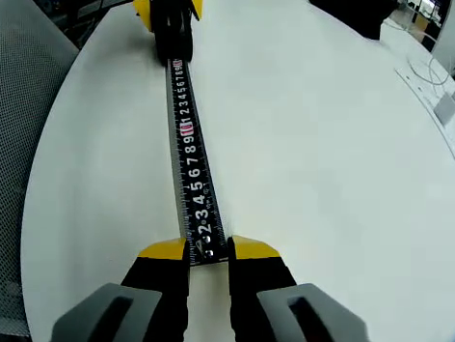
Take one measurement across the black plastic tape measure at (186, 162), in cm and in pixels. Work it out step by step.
True size ≈ 2.3 cm
Edge pixels: (175, 165), (206, 158)
Size in the image = √((206 − 175)² + (165 − 158)²) = 32 px
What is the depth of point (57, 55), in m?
0.271
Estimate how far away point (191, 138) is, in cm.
16.1
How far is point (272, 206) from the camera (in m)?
0.136
